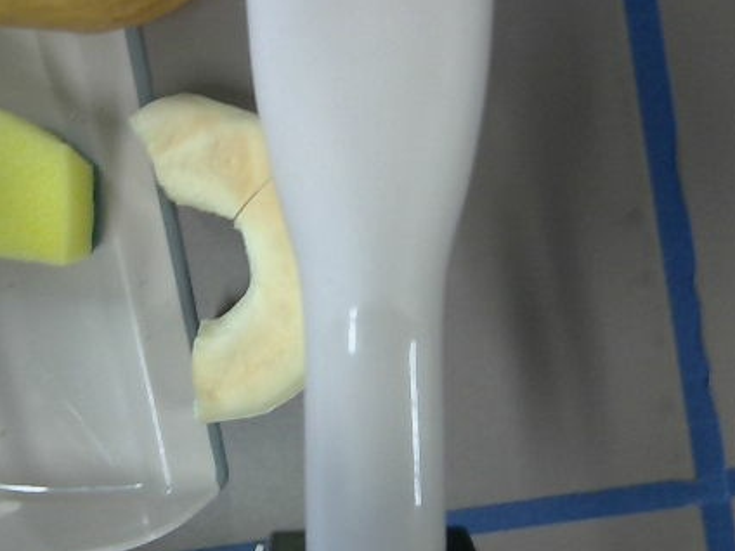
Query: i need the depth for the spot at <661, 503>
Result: 27.4 cm.
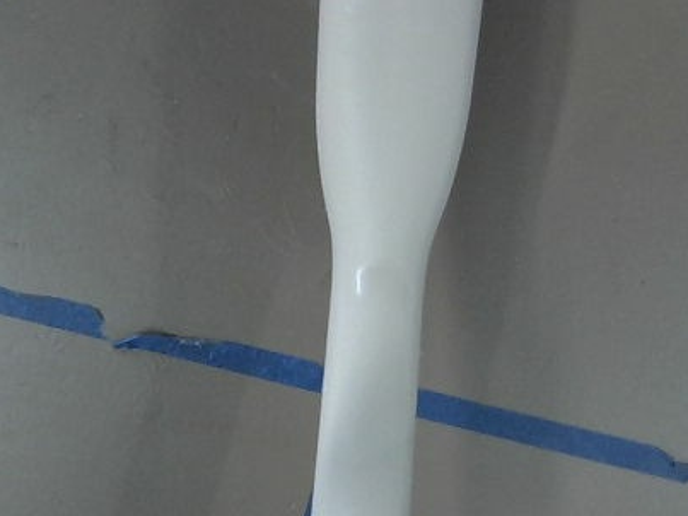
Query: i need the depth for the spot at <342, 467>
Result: 20.4 cm.
